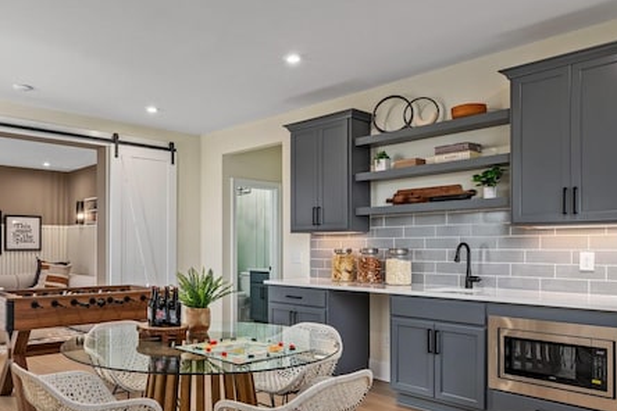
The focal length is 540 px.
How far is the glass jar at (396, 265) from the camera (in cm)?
446.9
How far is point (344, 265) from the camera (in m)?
4.871
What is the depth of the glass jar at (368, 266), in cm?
470.7
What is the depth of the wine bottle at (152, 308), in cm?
291.0
